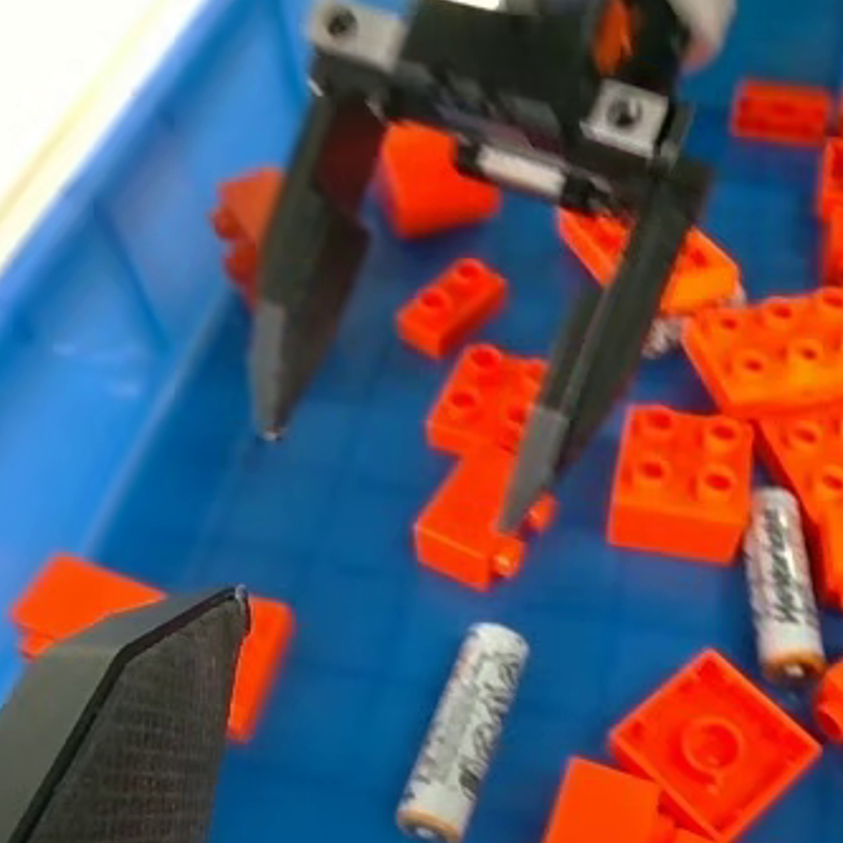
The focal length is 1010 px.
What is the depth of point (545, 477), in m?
0.192
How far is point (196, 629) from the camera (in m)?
0.086
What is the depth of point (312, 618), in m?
0.223
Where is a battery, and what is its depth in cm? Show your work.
Location: (456, 755)
Edges: (423, 840), (503, 629)
Size in pixels = √((503 − 423)² + (840 − 629)²) = 226 px
Actual size ≈ 4.6 cm
Distance from the camera = focal length × actual size ÷ size in pixels = 1010 × 4.6 ÷ 226 = 20.6 cm
